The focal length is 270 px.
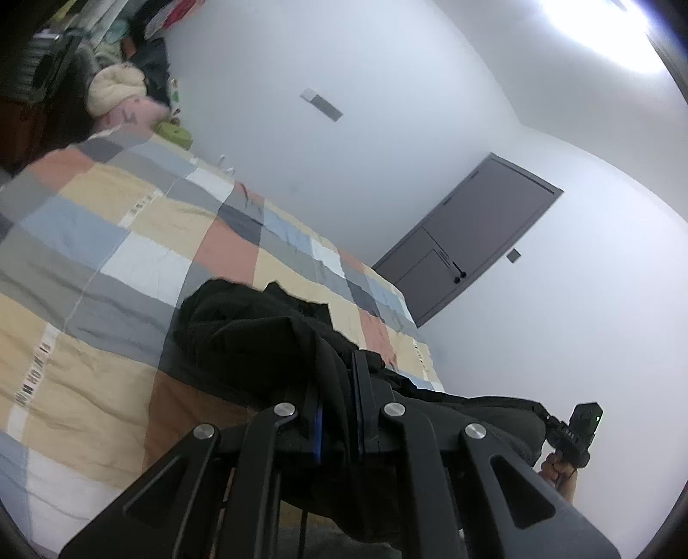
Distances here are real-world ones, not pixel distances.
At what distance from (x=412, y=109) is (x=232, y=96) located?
1.35 m

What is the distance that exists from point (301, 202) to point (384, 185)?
2.308 ft

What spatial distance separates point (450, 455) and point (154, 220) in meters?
0.74

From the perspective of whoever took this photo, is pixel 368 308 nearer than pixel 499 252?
Yes

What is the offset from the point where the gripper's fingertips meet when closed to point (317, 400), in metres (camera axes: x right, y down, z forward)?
(-0.007, 0.004, -0.045)

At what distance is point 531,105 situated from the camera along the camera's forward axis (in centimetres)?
147.1

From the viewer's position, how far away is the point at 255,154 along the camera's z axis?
1725 millimetres

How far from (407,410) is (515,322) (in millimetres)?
1700

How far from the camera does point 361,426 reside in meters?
0.07

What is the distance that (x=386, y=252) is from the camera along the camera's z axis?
8.287ft

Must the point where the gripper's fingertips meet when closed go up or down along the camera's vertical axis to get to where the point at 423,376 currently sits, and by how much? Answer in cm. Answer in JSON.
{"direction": "down", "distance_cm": 34.1}

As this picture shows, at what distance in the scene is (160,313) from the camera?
42.5 cm

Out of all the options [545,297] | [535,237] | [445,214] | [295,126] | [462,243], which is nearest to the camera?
[545,297]

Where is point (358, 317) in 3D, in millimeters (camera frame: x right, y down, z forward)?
(75, 112, 998)

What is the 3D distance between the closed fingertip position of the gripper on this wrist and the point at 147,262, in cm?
54.5

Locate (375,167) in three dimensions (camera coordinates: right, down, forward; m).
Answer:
(0.295, -0.967, 1.963)

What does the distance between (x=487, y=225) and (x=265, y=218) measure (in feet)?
5.50

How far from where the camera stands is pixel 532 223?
1.49 meters

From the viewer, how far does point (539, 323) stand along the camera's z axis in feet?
4.10

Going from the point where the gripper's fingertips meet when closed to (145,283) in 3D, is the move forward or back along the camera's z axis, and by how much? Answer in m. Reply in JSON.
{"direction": "forward", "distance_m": 0.305}

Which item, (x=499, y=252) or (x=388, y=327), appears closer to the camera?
(x=388, y=327)

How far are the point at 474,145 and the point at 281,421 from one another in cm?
258.5

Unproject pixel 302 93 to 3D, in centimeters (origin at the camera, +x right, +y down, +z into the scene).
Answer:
(-25.8, -137.8, 148.6)

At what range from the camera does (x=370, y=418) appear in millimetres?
74

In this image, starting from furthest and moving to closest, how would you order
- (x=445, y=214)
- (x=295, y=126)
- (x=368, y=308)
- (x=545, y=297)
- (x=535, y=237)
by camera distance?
(x=445, y=214) > (x=295, y=126) > (x=535, y=237) > (x=545, y=297) > (x=368, y=308)

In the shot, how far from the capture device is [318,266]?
105.7 cm

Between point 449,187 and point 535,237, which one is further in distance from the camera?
point 449,187
